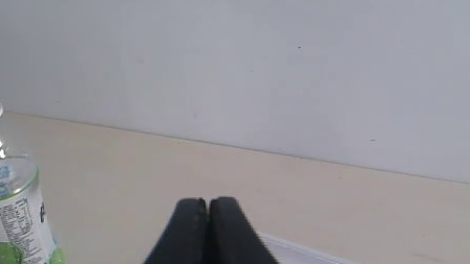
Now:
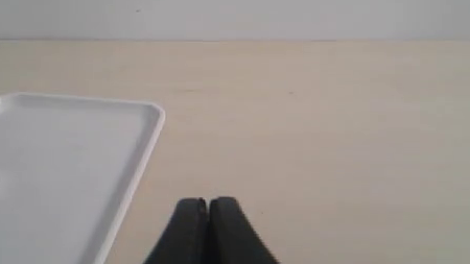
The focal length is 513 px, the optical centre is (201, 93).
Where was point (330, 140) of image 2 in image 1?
out of view
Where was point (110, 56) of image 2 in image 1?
[341, 188]
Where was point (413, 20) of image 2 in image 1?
out of view
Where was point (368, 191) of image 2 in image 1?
out of view
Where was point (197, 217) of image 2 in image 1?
on the gripper
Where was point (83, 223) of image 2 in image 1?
out of view
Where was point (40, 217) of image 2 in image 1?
out of view
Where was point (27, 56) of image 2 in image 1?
[259, 175]
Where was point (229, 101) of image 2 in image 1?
out of view
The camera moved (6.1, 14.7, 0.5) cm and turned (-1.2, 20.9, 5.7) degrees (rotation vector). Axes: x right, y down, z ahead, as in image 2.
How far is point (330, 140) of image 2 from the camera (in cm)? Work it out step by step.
Match in image 1: out of view, so can't triangulate
Depth: about 49.3 cm
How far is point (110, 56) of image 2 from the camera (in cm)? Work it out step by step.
Match in image 1: (341, 188)
Lens distortion: small
Corrected for the turn = (341, 188) rotated by (1.2, -20.9, -5.7) degrees = (158, 169)
Parallax in y = 169 - 56 = 113 px
Pixels from centre = 169 - 93 = 76 px
Depth = (focal length * move down - pixels from centre * move ahead) / parallax = (513 * 14.7 - 76 * 0.5) / 113 = (7541.1 - 38) / 113 = 7503.1 / 113 = 66.4 cm
